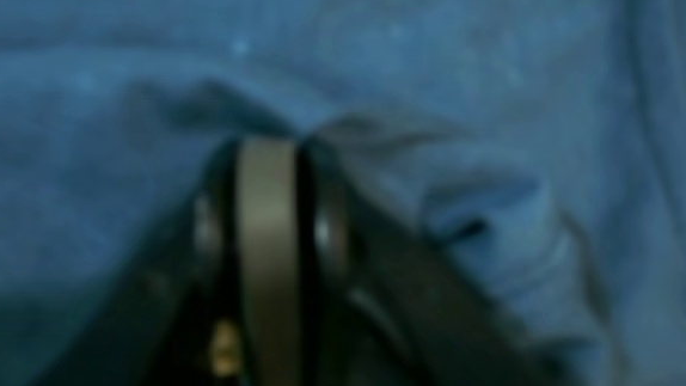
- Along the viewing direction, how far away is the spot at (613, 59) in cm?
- Around 12.9 centimeters.
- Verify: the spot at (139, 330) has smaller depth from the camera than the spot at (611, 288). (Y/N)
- Y
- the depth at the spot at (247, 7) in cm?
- I'd estimate 12.7 centimeters.
